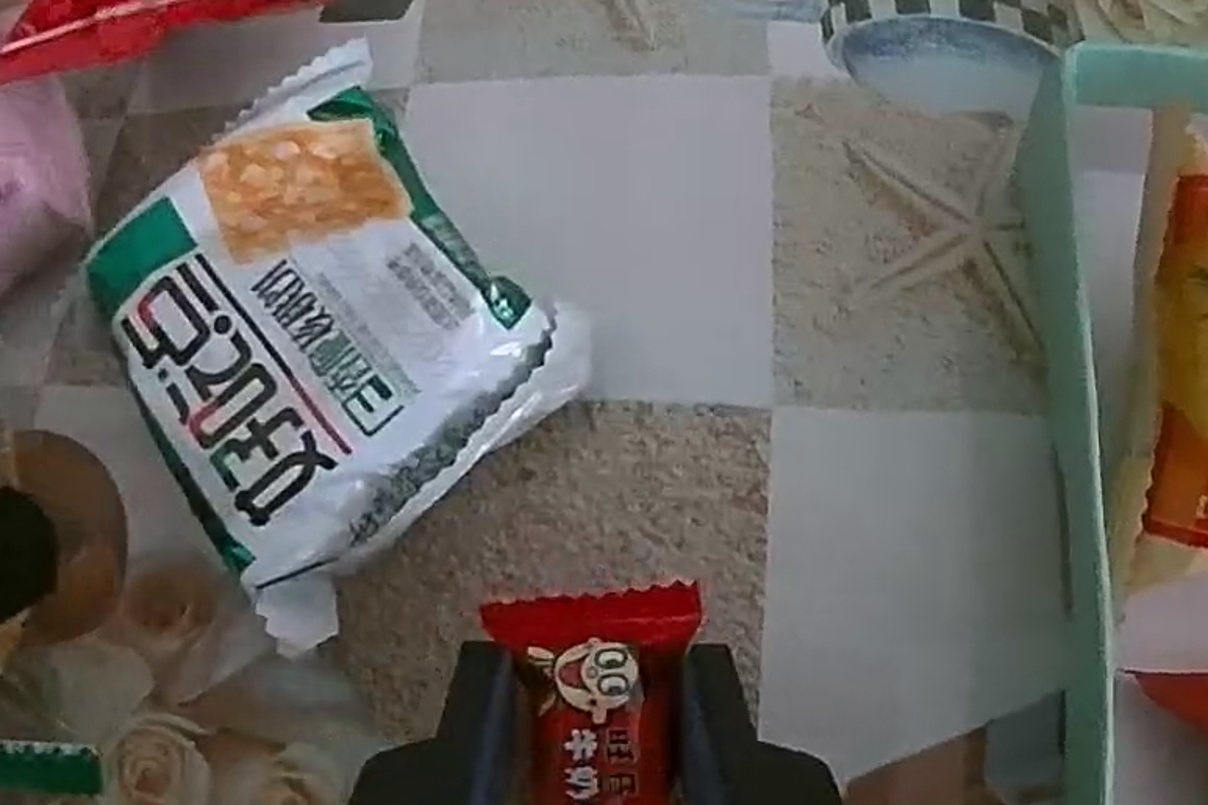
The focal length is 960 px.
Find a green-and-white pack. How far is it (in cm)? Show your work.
Pixel: (327, 355)
Edges: (171, 465), (459, 236)
Apparent size = sqrt((459 - 171)**2 + (465 - 236)**2) = 368 px
Physical size ~ 5.1 cm
Depth = focal length * physical size / apparent size = 960 * 5.1 / 368 = 13.3 cm
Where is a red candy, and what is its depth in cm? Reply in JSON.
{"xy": [596, 658], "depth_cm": 11.7}
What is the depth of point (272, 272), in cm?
12.8
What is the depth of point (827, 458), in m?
0.136
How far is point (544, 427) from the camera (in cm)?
14.4
